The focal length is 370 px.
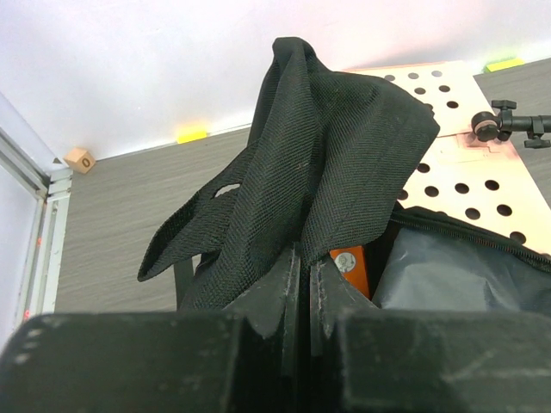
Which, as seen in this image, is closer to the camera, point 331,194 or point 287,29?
point 331,194

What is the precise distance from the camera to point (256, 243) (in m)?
0.121

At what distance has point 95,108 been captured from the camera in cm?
61.8

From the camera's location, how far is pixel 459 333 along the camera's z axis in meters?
0.031

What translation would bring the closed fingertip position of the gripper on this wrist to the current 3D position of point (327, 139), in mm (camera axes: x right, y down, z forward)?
(10, -46, 1)

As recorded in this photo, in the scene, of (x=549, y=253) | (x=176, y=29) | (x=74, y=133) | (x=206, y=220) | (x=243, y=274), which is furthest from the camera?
(x=74, y=133)

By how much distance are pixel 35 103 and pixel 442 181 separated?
2.015 ft

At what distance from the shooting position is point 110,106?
2.034 feet

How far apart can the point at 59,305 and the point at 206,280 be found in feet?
1.614

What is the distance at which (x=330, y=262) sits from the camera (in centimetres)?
12.0

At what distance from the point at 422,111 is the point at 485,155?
424 millimetres

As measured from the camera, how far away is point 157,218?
0.585 metres

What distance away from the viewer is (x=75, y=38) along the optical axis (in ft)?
1.746

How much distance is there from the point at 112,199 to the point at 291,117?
0.551 meters

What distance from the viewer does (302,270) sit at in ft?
0.375

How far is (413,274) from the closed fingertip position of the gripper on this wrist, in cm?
16.8

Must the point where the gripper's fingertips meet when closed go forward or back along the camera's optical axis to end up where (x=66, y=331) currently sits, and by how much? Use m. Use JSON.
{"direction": "back", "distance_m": 0.114}

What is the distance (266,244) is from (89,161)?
2.084ft

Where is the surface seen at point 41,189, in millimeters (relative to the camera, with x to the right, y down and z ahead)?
(-406, -30, 685)

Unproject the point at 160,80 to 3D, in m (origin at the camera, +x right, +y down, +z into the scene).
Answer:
(-0.179, -0.199, 0.603)

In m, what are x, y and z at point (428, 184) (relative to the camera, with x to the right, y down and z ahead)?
(0.214, -0.031, 0.502)

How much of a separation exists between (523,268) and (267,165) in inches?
8.64

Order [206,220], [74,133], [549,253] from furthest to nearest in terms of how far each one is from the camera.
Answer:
1. [74,133]
2. [549,253]
3. [206,220]

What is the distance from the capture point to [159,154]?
0.671 metres

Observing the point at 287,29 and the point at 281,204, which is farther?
the point at 287,29

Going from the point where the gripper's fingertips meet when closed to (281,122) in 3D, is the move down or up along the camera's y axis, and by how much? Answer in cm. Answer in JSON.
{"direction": "up", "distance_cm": 5.0}

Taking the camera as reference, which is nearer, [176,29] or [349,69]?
[176,29]
